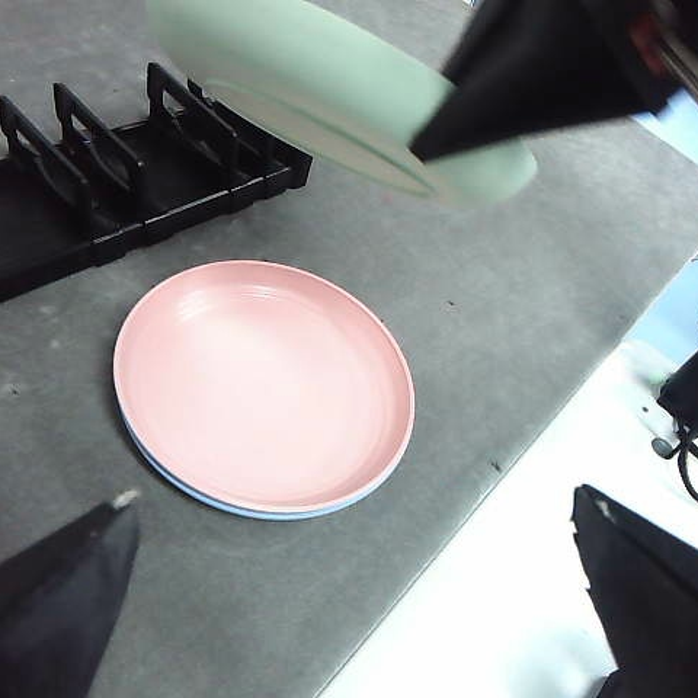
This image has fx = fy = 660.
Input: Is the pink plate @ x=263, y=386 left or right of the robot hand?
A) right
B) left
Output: B
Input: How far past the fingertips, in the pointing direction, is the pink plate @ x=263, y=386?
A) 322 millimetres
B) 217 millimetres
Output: A
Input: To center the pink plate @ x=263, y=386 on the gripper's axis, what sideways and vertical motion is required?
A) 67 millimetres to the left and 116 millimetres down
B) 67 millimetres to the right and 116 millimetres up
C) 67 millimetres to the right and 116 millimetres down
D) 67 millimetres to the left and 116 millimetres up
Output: A
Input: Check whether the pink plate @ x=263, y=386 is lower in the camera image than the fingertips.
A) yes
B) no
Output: B
